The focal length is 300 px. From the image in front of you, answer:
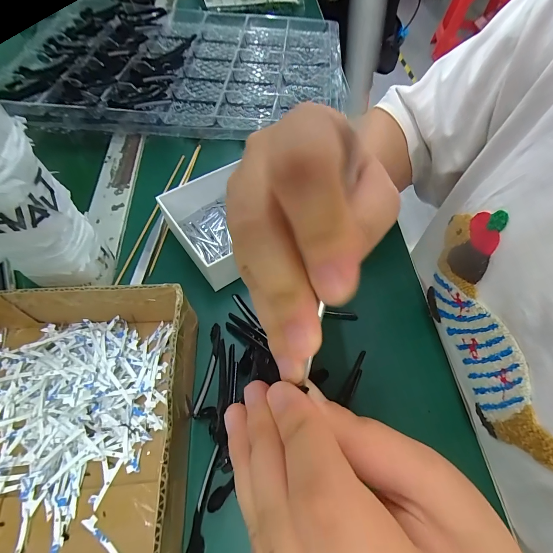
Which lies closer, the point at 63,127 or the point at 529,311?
the point at 529,311

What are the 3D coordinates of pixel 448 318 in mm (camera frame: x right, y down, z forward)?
(143, 35, 238)

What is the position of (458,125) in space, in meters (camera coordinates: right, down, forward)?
(0.141, -0.116, 0.224)

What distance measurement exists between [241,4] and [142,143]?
1.687ft

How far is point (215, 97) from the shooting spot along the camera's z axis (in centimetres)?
41.3

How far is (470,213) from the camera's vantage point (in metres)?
0.210

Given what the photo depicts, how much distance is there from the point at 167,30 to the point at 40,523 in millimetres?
633

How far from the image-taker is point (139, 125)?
0.376 m

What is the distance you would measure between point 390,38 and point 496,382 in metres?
1.095

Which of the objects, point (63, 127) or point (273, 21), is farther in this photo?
point (273, 21)

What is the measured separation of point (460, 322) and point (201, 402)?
0.214 meters

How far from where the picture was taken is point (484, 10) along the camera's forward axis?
1777mm

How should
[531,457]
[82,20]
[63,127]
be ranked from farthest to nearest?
[82,20] > [63,127] > [531,457]

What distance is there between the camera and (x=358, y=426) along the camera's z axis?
0.328ft

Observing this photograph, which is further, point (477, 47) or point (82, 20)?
point (82, 20)

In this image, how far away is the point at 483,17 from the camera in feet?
5.967

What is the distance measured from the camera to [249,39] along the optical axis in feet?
1.630

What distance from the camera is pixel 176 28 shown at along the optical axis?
502 mm

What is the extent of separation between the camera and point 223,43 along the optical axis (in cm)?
49.1

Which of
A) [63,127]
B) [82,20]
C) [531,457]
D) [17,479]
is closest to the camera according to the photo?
[531,457]

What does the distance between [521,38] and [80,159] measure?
47.8cm

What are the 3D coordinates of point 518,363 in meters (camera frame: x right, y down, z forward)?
(0.157, 0.057, 0.185)

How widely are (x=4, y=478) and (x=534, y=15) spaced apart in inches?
17.14
